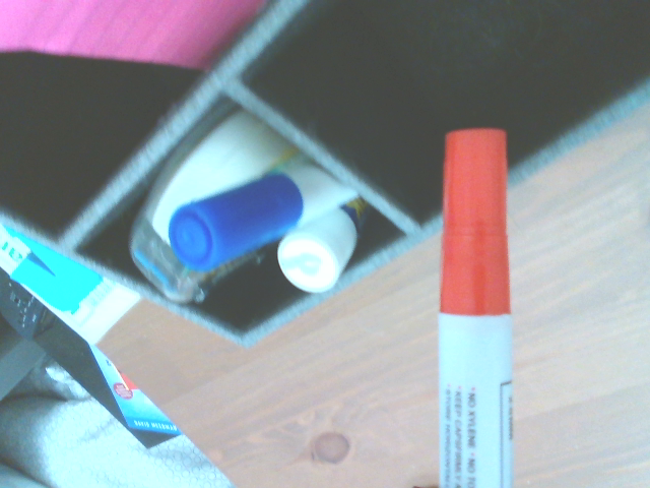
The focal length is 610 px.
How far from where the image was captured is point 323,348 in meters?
0.333

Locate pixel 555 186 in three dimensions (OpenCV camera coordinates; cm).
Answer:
(9.3, -2.1, 25.1)

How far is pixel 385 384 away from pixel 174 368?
133 mm

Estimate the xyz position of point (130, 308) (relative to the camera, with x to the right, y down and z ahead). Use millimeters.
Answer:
(-114, 41, 360)

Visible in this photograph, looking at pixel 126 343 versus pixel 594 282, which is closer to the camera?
pixel 594 282

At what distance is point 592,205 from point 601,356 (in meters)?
0.079

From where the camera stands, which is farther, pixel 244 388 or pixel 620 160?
pixel 244 388

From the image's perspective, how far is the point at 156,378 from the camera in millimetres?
389

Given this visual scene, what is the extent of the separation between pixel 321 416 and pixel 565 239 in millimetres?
177

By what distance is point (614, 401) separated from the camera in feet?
0.976

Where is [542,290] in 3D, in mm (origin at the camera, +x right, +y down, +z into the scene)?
(97, 23, 277)

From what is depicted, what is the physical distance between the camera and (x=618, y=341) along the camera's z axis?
28.0 centimetres

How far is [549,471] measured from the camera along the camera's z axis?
0.334 meters

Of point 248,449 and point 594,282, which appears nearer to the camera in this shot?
point 594,282

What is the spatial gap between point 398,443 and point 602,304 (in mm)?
145

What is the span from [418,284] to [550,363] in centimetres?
7.3

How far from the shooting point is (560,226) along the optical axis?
0.851ft

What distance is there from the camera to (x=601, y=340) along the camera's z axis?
0.282 m

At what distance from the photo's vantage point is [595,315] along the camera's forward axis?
0.906 feet

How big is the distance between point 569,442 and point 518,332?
0.074 metres

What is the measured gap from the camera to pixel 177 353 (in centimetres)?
37.0
